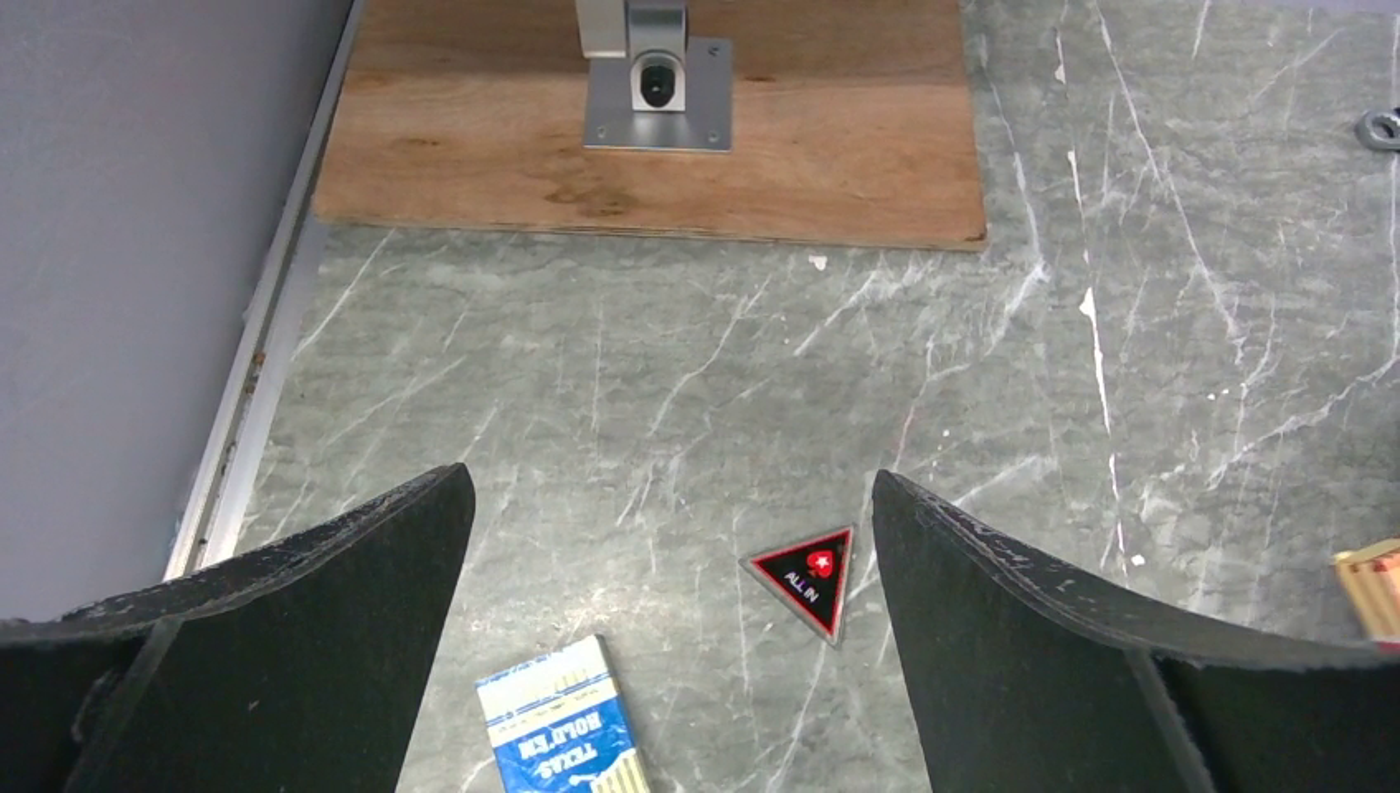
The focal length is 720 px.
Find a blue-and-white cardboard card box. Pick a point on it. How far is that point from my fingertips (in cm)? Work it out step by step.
Where the fingertips would meet: pixel (668, 485), depth ≈ 14.9 cm
Blue-and-white cardboard card box: pixel (552, 702), depth ≈ 35.4 cm
Forward = object depth - fingertip depth = 35.4 - 14.9 = 20.5 cm
Right of the fingertips ≈ -6.7 cm
Down from the fingertips ≈ 13.3 cm
Distance = √(forward² + right² + down²) = √(20.5² + (-6.7)² + 13.3²) = 25.3 cm
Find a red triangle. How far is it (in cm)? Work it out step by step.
Pixel: (799, 570)
Edge pixels: (753, 573), (845, 585)
Size in pixels = √((845 - 753)² + (585 - 573)²) = 93 px
Physical size ≈ 5.1 cm
Depth = focal length · physical size / size in pixels = 720 · 5.1 / 93 = 39.5 cm
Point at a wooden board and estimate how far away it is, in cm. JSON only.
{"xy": [454, 149], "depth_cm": 47.5}
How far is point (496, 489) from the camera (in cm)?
41.1
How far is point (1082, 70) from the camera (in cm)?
53.0
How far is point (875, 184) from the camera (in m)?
0.476
